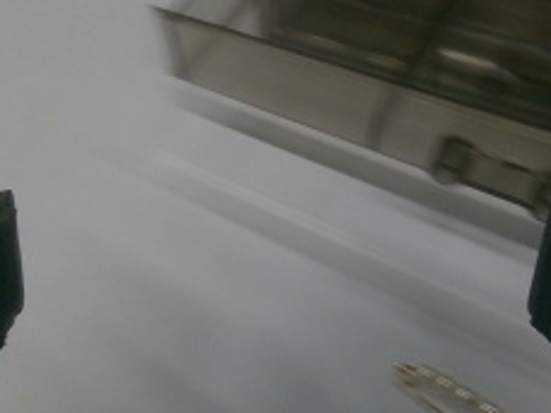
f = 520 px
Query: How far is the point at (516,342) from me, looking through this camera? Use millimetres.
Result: 163 mm.
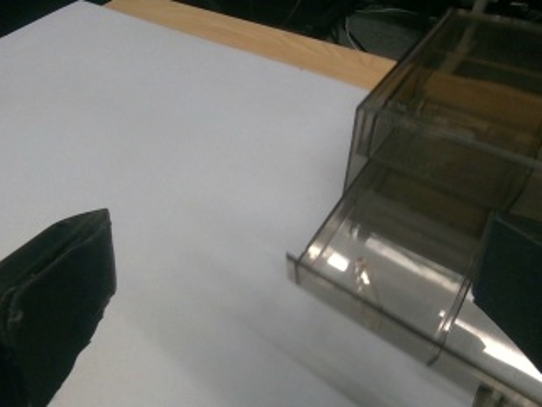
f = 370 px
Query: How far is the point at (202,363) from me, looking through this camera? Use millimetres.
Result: 211 mm.
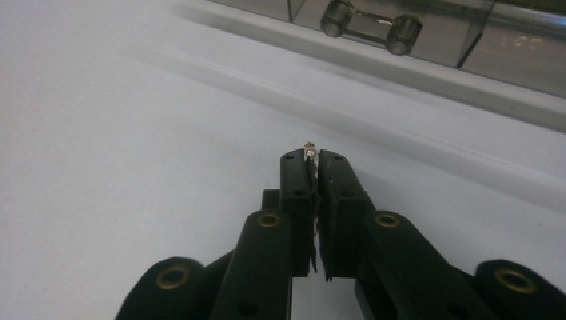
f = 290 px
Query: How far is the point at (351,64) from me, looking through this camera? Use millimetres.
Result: 158 mm.
